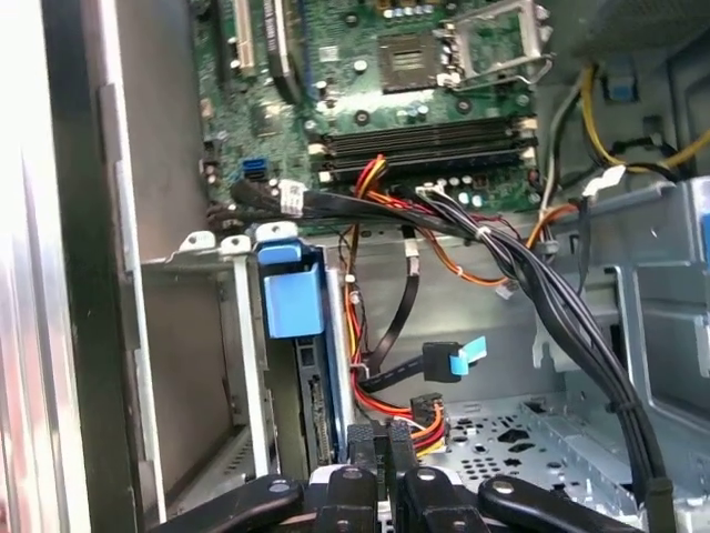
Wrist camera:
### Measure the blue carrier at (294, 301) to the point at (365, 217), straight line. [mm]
93 mm

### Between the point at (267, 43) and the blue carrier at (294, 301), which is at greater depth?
The point at (267, 43)

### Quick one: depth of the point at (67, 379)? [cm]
34.8 cm

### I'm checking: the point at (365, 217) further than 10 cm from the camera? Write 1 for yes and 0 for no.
1

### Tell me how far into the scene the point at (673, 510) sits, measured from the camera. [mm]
166 mm

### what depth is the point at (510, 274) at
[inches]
10.2 in

